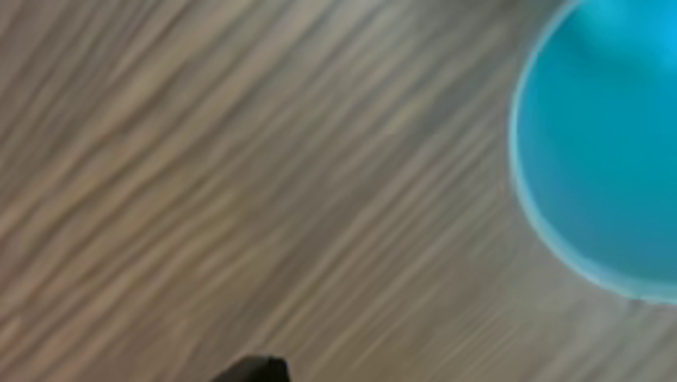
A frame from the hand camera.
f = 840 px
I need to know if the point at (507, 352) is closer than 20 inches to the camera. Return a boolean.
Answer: true
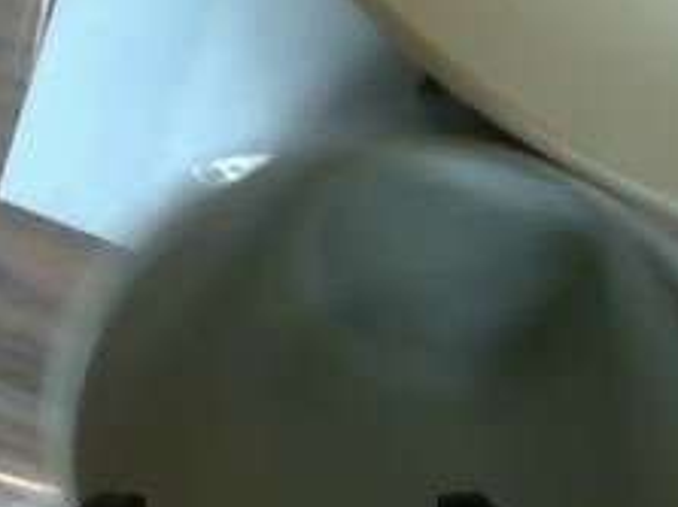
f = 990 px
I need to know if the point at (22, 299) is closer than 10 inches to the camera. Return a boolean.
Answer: true
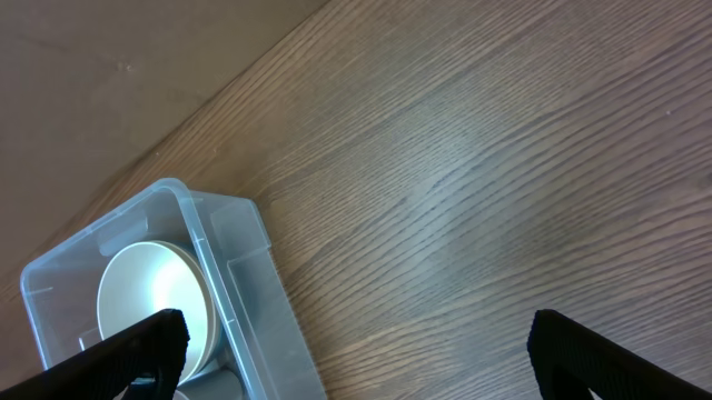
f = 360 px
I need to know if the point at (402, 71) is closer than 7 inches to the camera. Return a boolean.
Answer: false
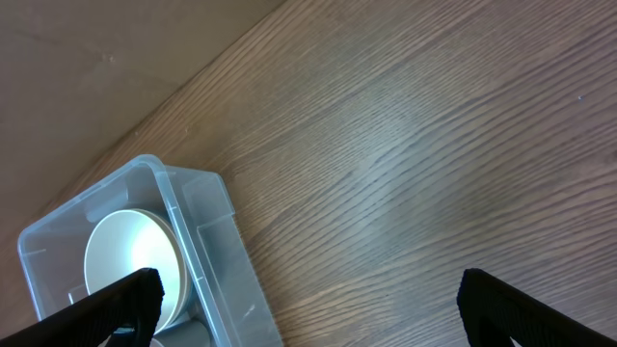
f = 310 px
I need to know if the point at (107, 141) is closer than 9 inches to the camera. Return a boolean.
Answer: false
